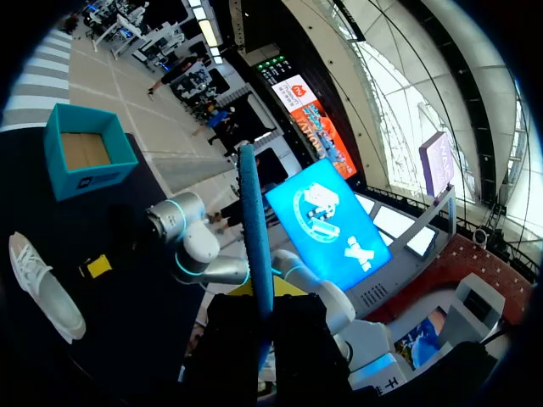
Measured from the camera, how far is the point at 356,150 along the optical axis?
6752 mm

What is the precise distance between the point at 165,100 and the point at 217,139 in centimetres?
320.6

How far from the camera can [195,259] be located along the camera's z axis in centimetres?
39.4

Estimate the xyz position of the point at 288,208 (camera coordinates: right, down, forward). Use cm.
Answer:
(14.9, 0.4, 147.9)

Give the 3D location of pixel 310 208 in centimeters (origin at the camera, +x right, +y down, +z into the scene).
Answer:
(33.2, 0.4, 143.4)

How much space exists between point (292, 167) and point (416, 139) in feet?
17.726

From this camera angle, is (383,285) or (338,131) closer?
(383,285)

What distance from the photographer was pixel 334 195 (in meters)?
1.405

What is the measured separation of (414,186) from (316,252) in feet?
17.758

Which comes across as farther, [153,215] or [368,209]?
[368,209]

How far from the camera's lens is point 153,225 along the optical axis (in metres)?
0.331

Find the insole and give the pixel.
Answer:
(255, 230)

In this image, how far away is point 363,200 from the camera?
4202 millimetres

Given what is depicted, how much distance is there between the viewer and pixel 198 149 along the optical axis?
462.4 cm

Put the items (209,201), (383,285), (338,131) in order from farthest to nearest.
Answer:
(338,131) → (209,201) → (383,285)

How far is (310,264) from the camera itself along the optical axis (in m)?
1.340

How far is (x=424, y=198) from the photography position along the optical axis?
3.561 metres

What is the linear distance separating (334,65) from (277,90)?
2724 millimetres
